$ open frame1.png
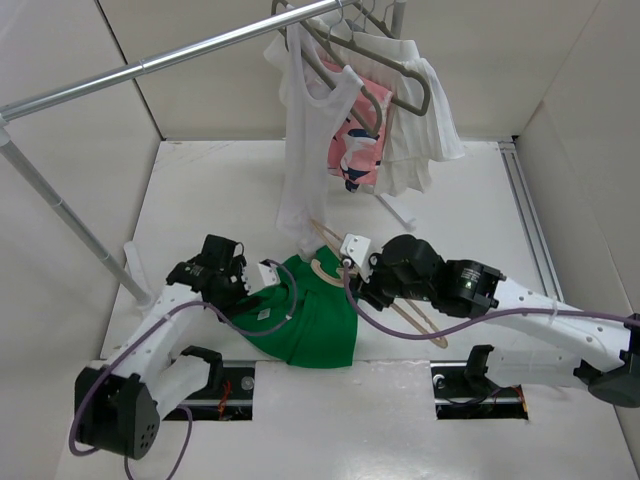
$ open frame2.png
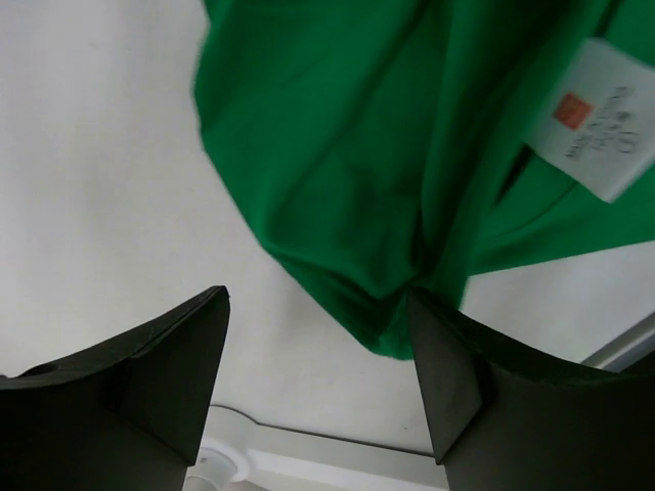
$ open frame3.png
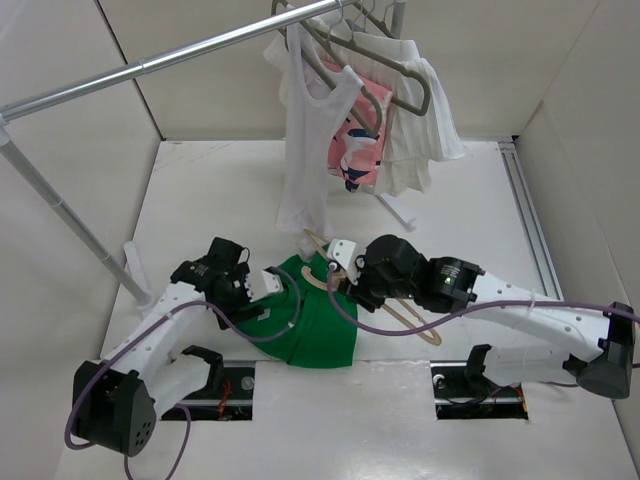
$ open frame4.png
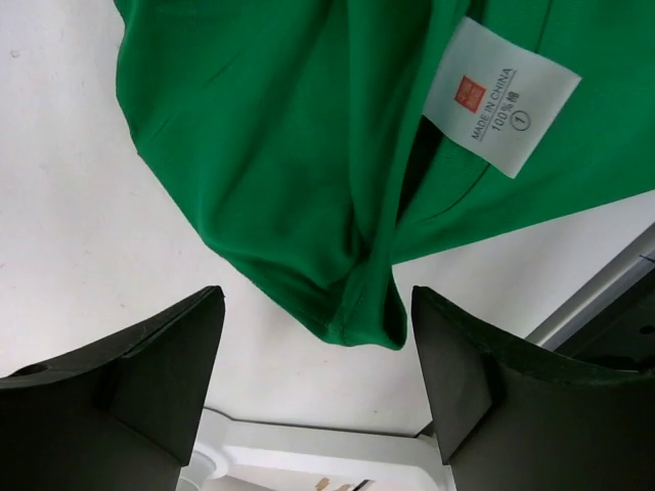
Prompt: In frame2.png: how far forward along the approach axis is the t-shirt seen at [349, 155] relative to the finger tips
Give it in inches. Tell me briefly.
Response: 1.5 inches along the approach axis.

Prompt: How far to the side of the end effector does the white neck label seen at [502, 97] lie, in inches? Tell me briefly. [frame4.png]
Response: Around 1.9 inches to the right.

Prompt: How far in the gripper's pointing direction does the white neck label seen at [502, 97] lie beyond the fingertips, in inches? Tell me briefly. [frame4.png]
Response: 0.3 inches in the pointing direction.

